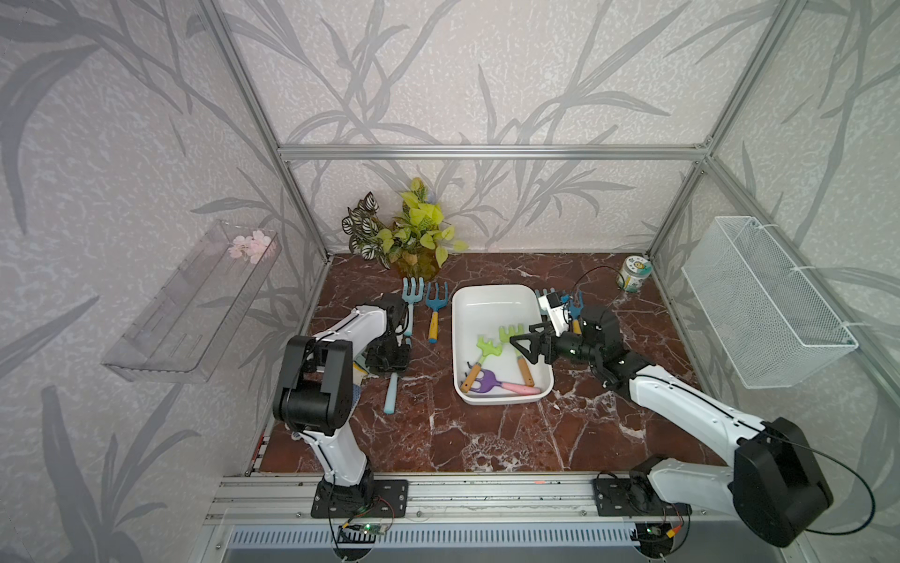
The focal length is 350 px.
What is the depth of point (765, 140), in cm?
80.4
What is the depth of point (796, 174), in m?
0.730
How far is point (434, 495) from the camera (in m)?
0.766
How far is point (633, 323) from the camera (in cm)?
104.4
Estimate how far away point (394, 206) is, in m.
1.123
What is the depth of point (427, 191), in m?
1.055
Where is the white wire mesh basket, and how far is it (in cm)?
(759, 331), 78.7 cm
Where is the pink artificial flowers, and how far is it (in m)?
(257, 246), 0.772 m
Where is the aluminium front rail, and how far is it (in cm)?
(254, 499), 76.9 cm
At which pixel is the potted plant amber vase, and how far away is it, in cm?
(415, 246), 100.8 cm
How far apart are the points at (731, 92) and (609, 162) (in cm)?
31.0
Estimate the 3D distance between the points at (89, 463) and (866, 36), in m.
1.436
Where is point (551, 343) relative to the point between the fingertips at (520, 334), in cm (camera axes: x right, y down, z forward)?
5.0, 0.2, -9.8
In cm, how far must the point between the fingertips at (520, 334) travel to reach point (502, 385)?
17.8
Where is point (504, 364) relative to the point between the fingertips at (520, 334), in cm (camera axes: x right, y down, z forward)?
-2.5, 10.5, 15.2
